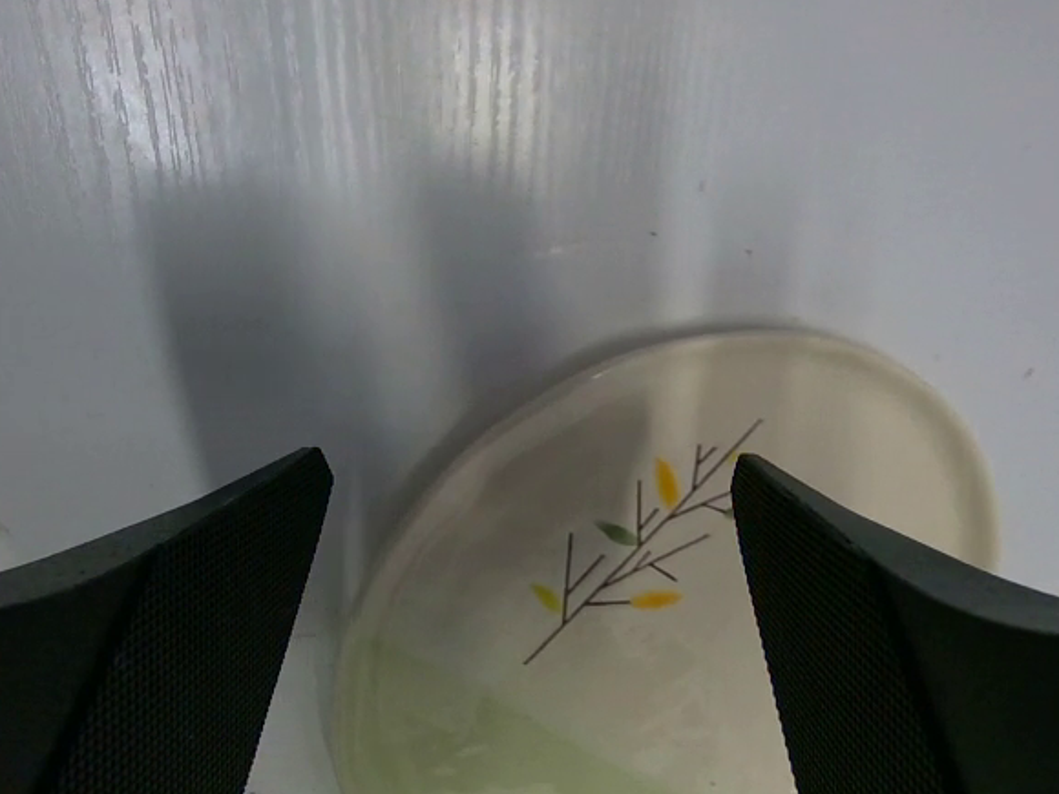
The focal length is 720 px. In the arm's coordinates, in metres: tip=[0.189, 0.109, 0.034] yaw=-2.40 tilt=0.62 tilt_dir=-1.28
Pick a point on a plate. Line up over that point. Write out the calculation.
Plate: pixel (705, 612)
Where the gripper would land: (497, 415)
Offset right in the picture ~ 0.062 m
Offset up in the picture ~ -0.070 m
Picture right, in the arm's axes = (cos(yaw), sin(yaw)) = (cos(-2.40), sin(-2.40)) = (-0.737, -0.675)
Picture up, in the arm's axes = (-sin(yaw), cos(yaw)) = (0.675, -0.737)
Move = offset right * picture right + offset up * picture up = 0.062 * (-0.737, -0.675) + (-0.070) * (0.675, -0.737) = (-0.093, 0.010) m
New position = tip + move = (0.189, 0.109) + (-0.093, 0.010) = (0.096, 0.119) m
Distance to move = sqrt((-0.093)**2 + 0.010**2) = 0.094 m
Lined up before the move (within 0.02 m)? 0.094 >= 0.02, so no
